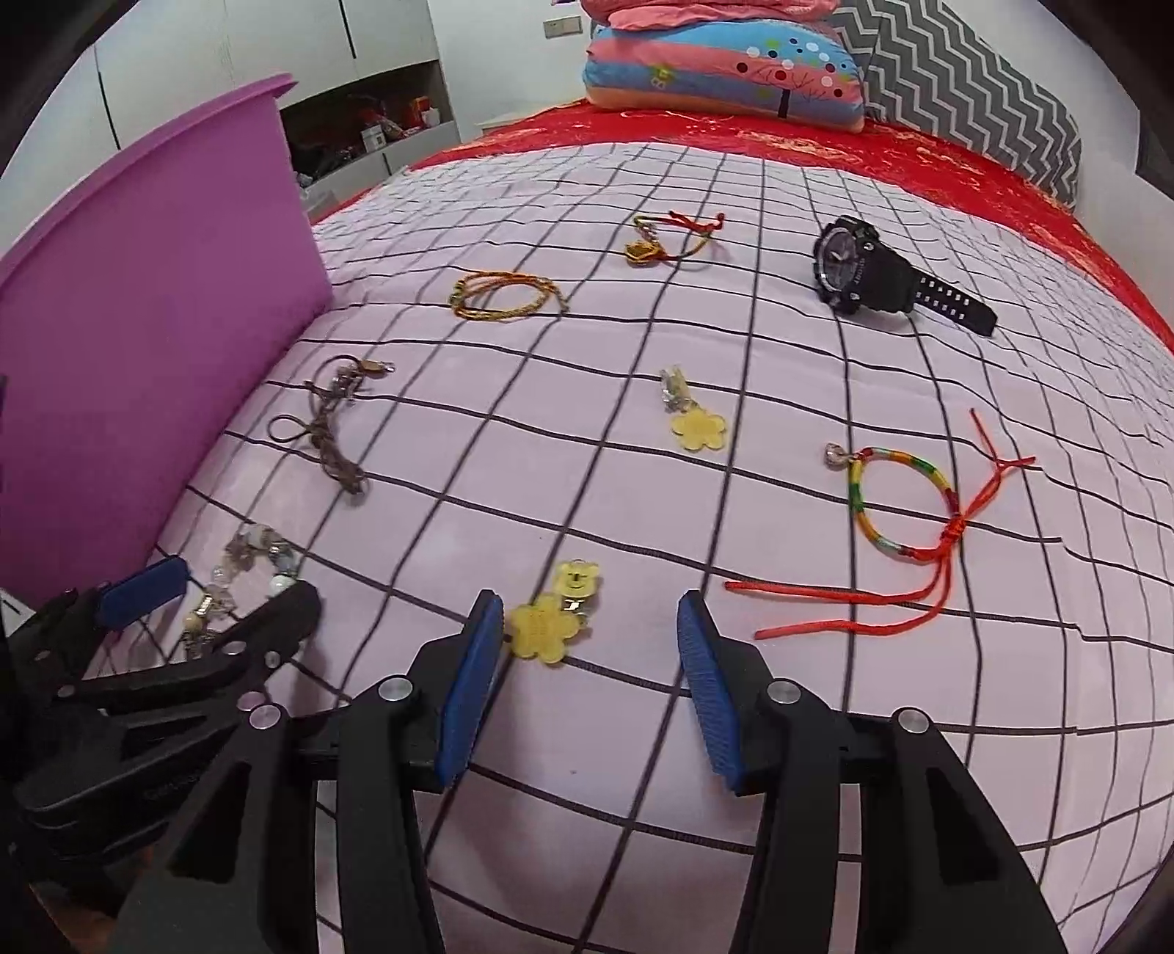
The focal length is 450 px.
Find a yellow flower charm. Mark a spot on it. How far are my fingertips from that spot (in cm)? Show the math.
Where the fingertips would meet: at (593, 624), depth ≈ 12.9 cm
Yellow flower charm: at (540, 627), depth ≈ 12.4 cm
Ahead = object depth - fingertip depth = 12.4 - 12.9 = -0.5 cm
Right of the fingertips ≈ -1.5 cm
Down from the fingertips ≈ 0.0 cm
Distance = sqrt(ahead^2 + right^2 + down^2) = sqrt((-0.5)^2 + (-1.5)^2 + 0.0^2) = 1.6 cm
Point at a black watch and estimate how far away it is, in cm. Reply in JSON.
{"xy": [858, 269], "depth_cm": 17.8}
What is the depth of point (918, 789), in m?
0.046
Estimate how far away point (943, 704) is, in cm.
9.1
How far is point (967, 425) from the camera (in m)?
0.148
